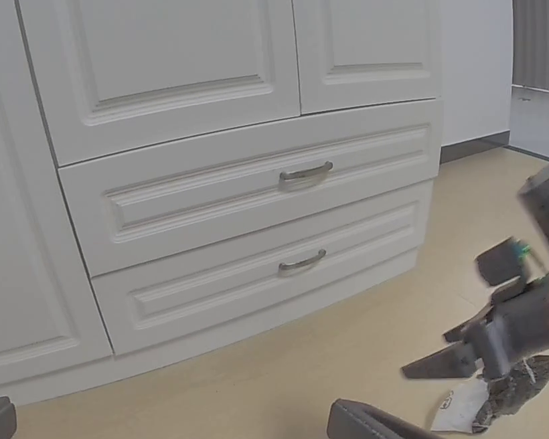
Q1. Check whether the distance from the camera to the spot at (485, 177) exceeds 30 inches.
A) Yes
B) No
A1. A)

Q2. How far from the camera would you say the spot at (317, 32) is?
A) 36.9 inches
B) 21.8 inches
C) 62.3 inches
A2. B)

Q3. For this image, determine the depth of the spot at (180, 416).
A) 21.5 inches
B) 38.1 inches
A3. A)

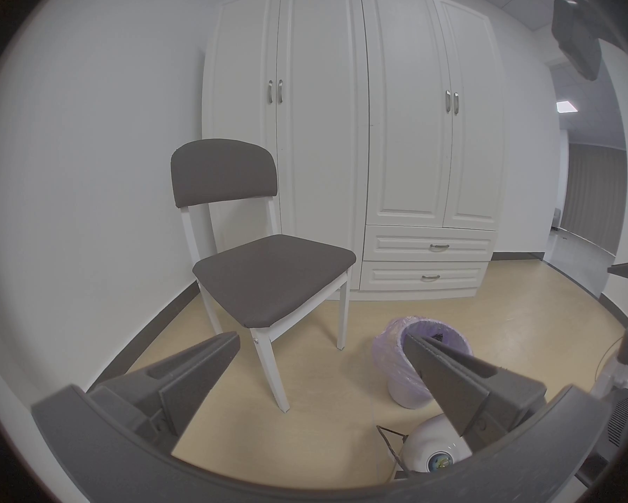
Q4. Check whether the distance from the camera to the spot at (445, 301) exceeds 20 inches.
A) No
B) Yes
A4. B)

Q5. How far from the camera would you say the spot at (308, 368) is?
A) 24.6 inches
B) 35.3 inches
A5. A)

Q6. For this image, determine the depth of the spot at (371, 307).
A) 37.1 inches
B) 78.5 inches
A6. A)

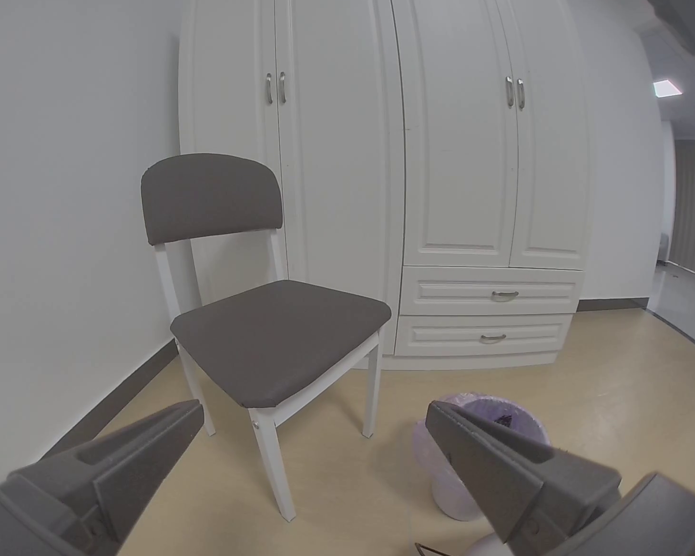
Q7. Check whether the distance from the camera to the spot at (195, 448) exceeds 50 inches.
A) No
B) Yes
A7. A)

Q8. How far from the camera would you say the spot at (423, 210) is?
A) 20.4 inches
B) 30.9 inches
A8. B)

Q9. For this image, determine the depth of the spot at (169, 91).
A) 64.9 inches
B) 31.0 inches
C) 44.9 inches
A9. B)

